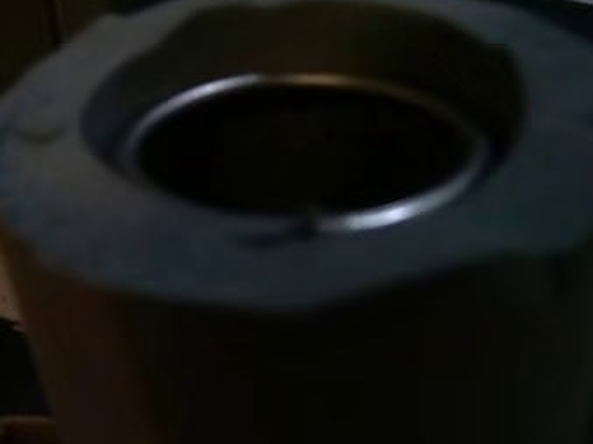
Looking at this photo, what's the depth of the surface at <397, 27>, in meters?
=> 0.093 meters.
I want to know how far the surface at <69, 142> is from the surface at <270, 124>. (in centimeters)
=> 3.2 centimeters.
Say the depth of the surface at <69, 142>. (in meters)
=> 0.073 meters.
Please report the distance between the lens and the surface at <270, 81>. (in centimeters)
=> 9.5 centimeters.
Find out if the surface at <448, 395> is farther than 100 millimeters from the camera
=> Nope.
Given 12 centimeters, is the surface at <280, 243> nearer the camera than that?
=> Yep.
